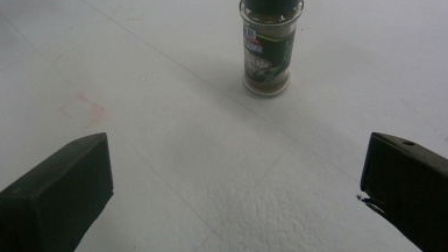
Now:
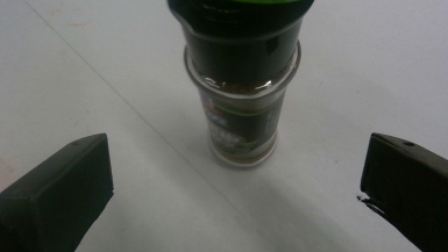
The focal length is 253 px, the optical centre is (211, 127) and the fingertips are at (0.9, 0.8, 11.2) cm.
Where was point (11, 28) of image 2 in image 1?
[83, 24]
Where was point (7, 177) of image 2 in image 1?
[100, 113]
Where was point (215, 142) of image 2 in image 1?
[250, 74]
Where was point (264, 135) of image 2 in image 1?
[283, 62]
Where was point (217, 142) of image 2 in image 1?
[251, 74]
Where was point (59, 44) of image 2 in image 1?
[123, 32]
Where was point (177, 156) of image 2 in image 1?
[221, 94]
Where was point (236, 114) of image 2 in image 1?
[269, 40]
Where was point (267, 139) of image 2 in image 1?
[284, 68]
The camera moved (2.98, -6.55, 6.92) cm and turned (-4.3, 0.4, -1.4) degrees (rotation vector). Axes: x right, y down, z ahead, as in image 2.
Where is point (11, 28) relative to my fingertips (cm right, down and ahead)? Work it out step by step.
In image 1: (83, 24)
Lens distortion: small
With the camera's turn undone = (83, 24) rotated by (4.3, -0.4, 1.4) degrees = (79, -3)
Shift in x = 79 - 11 = 68 px
Pixels from centre = 79 - 211 = -132 px
Depth = (focal length · move right - pixels from centre · move ahead) / shift = (253 · 2.98 - (-132) · 6.92) / 68 = (753.94 - (-913.44)) / 68 = 1667.38 / 68 = 24.5 cm
Right of the camera ≈ -19.6 cm
Down from the camera ≈ -9.7 cm
From the fingertips = (right, down, depth) - fingertips = (-19.6, -9.7, 24.5) - (0.9, 0.8, 11.2) = (-20.5, -10.5, 13.3) cm
Between the fingers? no
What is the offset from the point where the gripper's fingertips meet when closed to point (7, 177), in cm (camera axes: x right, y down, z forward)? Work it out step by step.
In image 1: (100, 113)
Lens distortion: small
With the camera's turn undone = (100, 113) rotated by (4.3, -0.4, 1.4) degrees = (98, 91)
Shift in x = 98 - 7 = 91 px
Pixels from centre = 98 - 211 = -113 px
Depth = (focal length · move right - pixels from centre · move ahead) / shift = (253 · 2.98 - (-113) · 6.92) / 91 = (753.94 - (-781.96)) / 91 = 1535.9 / 91 = 16.9 cm
Right of the camera ≈ -13.8 cm
Down from the camera ≈ 3.4 cm
From the fingertips = (right, down, depth) - fingertips = (-13.8, 3.4, 16.9) - (0.9, 0.8, 11.2) = (-14.7, 2.6, 5.7) cm
Between the fingers? no
